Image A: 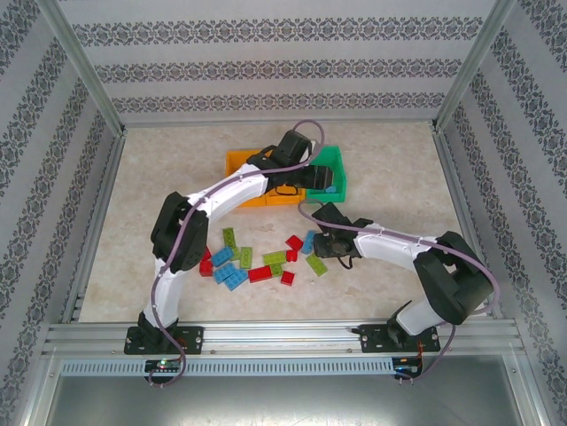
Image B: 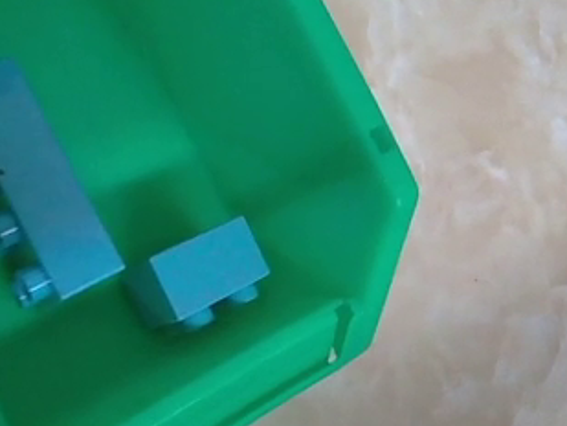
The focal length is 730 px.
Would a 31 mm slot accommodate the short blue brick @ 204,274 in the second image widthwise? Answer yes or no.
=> yes
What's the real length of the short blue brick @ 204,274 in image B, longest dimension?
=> 38 mm
